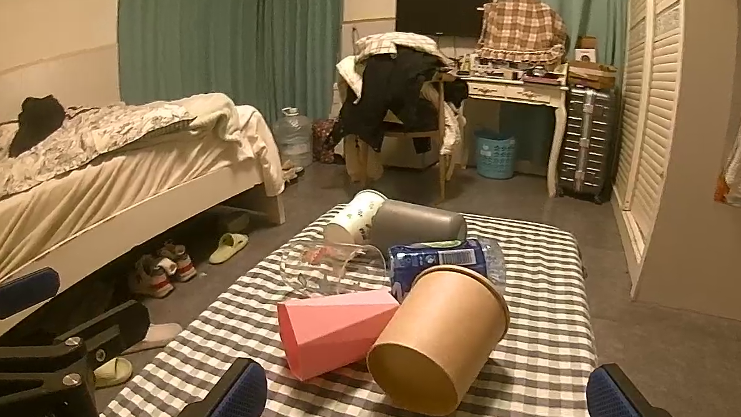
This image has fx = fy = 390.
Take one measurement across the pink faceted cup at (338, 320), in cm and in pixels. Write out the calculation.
Actual size ≈ 5.8 cm
Edge pixels: (335, 294), (345, 365)
Size in pixels = √((345 - 335)² + (365 - 294)²) = 72 px
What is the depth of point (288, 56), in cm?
317.1
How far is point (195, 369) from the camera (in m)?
0.291
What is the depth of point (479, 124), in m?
2.736
